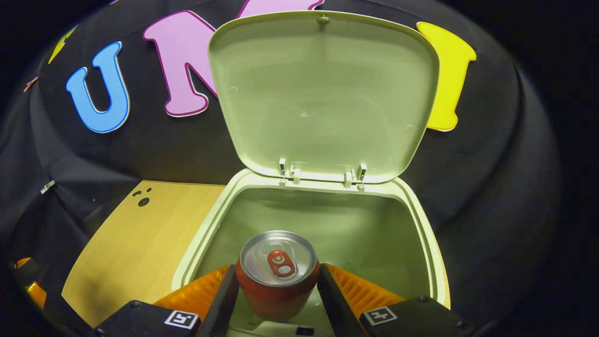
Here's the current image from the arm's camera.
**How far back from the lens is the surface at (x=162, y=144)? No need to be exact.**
436 mm

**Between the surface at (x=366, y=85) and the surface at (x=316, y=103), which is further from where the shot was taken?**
the surface at (x=316, y=103)

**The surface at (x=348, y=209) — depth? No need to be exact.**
251 mm

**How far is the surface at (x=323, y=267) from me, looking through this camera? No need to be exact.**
130 mm

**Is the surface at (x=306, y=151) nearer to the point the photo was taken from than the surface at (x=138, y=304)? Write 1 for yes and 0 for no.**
0

